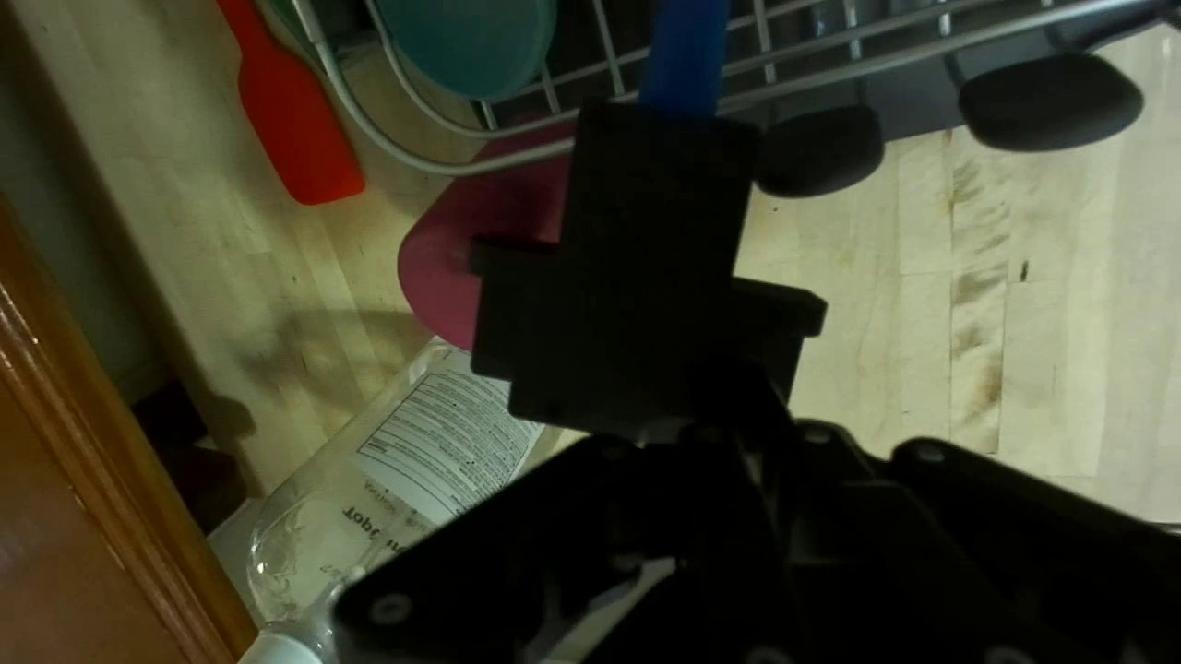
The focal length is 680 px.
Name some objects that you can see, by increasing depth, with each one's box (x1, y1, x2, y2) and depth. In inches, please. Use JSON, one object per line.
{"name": "clear plastic bottle", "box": [247, 338, 556, 662], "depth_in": 12.9}
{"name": "red spatula", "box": [217, 0, 364, 205], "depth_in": 15.1}

